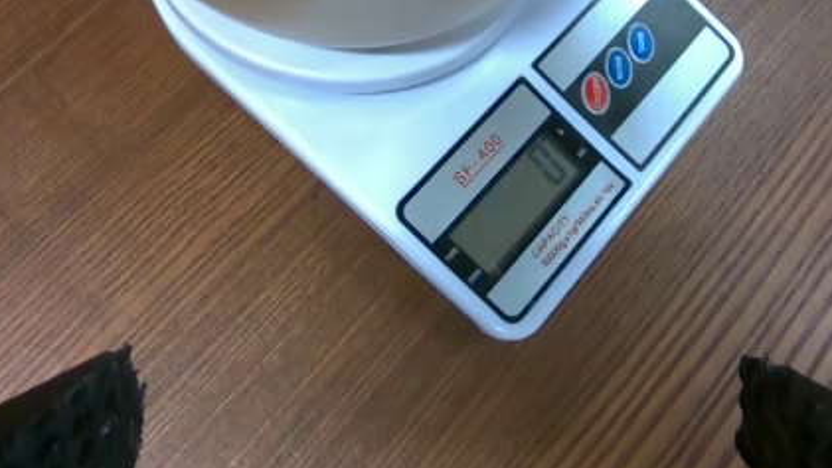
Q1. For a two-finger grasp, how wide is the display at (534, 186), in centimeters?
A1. 2.0 cm.

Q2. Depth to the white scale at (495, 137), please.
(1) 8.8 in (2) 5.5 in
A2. 1

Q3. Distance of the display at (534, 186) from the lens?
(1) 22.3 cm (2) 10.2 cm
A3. 1

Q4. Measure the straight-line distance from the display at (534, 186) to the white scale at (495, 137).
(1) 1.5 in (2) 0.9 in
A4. 2

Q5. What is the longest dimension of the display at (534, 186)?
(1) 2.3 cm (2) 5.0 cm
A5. 2

